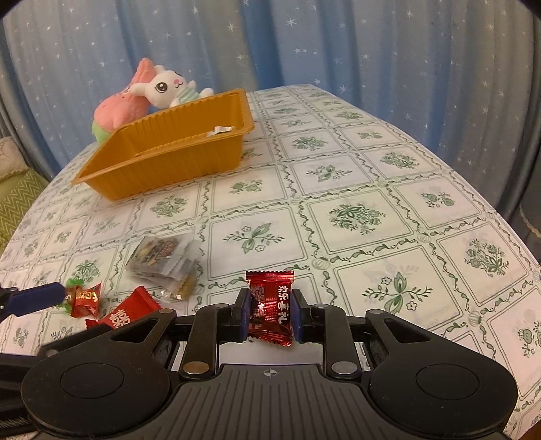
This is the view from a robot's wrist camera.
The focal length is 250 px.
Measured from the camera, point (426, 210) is 0.220 meters away.
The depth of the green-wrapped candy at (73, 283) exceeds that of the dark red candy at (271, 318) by 0.071 meters.
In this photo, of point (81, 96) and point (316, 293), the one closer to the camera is point (316, 293).
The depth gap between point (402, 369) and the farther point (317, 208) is 0.197 meters.
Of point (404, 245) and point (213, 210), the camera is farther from point (213, 210).
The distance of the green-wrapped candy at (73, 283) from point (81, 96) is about 1.035 meters.
